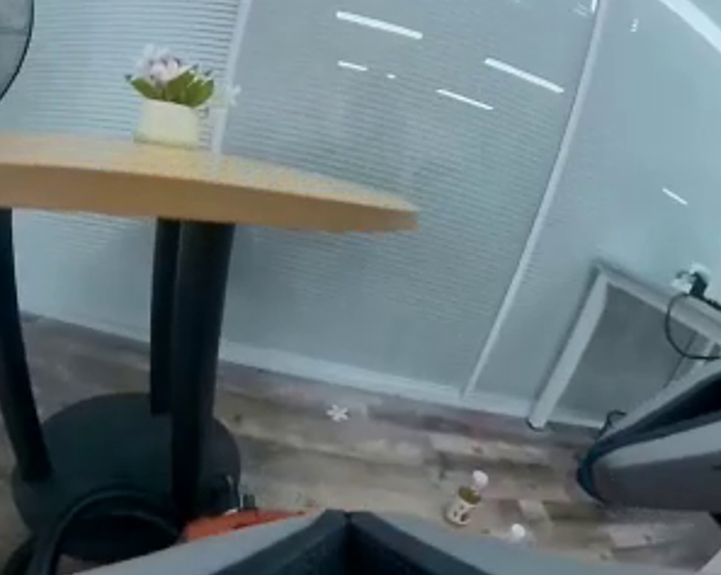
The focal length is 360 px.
I want to know how far the surface at <270, 319> is from the camera.

1.31 m

Tell me which of the surface at <418, 338> and the surface at <360, 171> is more distant from the lens.

the surface at <418, 338>

What's the distance to the surface at <115, 265> from the camera position?

1.18 m

how far away is the surface at <302, 246> from the camera in this shot

1.22 m

